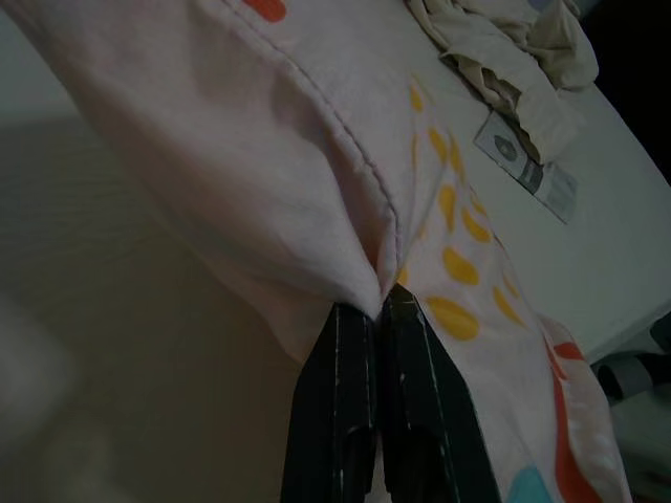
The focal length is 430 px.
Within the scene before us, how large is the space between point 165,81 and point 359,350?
0.068m

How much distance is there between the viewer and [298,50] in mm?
91

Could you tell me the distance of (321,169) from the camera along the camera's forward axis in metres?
0.088

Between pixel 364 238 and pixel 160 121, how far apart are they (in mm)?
49

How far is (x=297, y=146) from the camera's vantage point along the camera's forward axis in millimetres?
89

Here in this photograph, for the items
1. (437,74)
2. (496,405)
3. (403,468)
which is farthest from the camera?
(437,74)

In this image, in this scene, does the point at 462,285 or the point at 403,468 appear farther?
the point at 462,285

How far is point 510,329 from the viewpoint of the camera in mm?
159

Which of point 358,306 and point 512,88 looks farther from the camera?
point 512,88

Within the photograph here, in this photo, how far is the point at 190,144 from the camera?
0.087 metres

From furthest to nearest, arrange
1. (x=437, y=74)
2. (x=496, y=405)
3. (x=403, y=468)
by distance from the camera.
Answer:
1. (x=437, y=74)
2. (x=496, y=405)
3. (x=403, y=468)

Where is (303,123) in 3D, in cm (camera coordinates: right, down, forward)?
(-0.8, -2.6, 8.9)

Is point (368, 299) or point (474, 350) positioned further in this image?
point (474, 350)

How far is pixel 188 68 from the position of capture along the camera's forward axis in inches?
3.53

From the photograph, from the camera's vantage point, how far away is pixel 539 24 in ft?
2.527

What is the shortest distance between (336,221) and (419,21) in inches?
32.16

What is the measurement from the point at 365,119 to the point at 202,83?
0.035 metres

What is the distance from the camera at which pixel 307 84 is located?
0.286 feet

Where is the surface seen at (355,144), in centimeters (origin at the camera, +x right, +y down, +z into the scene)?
(0.3, -2.2, 8.8)

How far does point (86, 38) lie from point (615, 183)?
989 mm

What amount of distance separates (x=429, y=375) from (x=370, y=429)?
1.4 cm

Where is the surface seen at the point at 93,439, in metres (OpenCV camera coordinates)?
(-0.171, 0.132, 0.294)

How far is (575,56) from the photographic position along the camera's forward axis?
0.739 m
